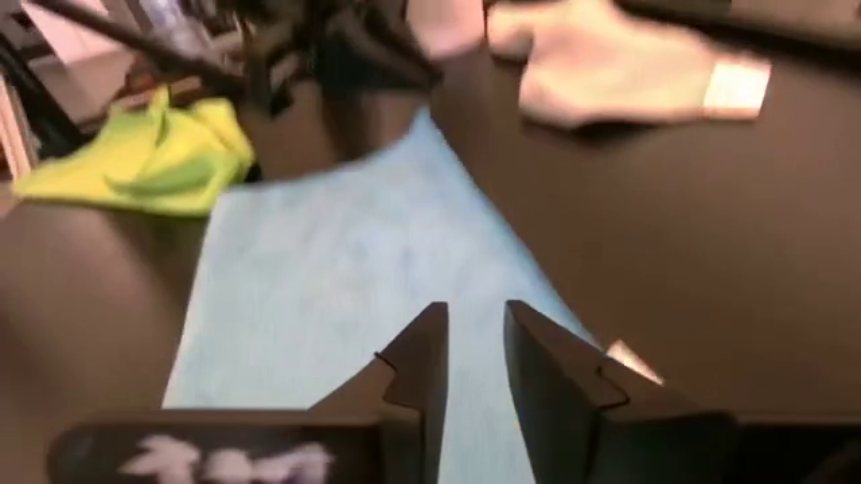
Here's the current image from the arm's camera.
<question>For the shortest reach from an image edge to the lime green towel @ x=168, y=155, should the arm enter from the left or right edge?
(A) right
(B) left</question>
<answer>(B)</answer>
<question>Which way should the camera turn, left or right, for the lime green towel @ x=168, y=155 to leave the frame before whatever is at the centre of the current view does?
(A) right
(B) left</question>
<answer>(A)</answer>
